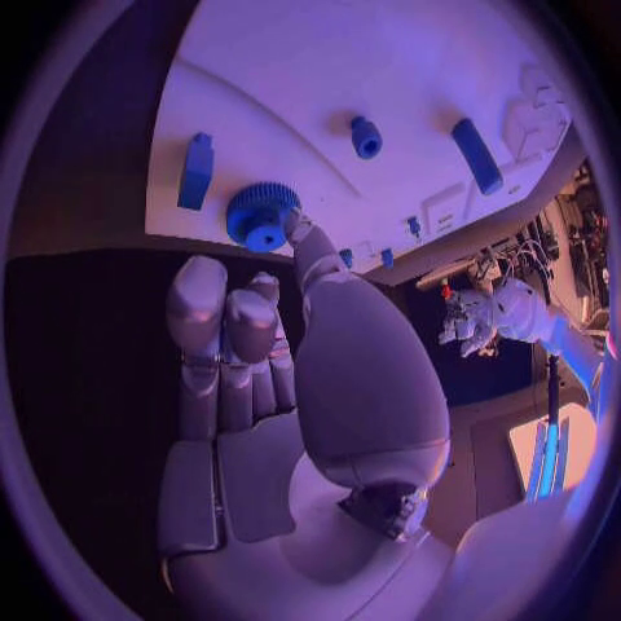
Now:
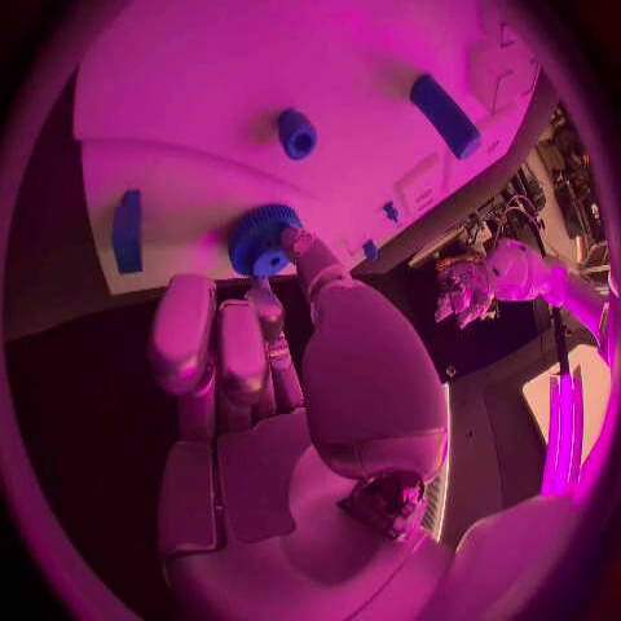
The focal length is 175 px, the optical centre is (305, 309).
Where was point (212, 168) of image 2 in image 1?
[283, 142]
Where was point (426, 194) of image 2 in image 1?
[447, 218]
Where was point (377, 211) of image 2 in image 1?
[401, 222]
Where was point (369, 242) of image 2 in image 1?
[388, 250]
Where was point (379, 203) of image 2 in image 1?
[405, 216]
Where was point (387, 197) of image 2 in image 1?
[413, 211]
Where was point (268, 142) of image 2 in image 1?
[339, 137]
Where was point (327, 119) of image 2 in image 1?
[386, 134]
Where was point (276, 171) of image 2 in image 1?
[335, 162]
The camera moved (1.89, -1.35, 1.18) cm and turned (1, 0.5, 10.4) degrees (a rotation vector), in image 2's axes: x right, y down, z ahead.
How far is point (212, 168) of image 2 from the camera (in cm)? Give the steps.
Match in image 1: (283, 142)
Lens distortion: too large to triangulate
Estimated depth: about 6.7 cm
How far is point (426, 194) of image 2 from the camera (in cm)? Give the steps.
Match in image 1: (447, 218)
Lens distortion: too large to triangulate
Estimated depth: about 17.5 cm
